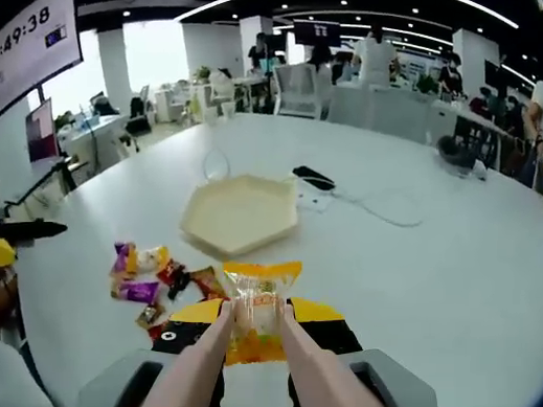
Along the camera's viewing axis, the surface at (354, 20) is 424 centimeters out.
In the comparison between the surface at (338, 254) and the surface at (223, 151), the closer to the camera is the surface at (338, 254).
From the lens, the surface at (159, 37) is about 365 centimeters away.
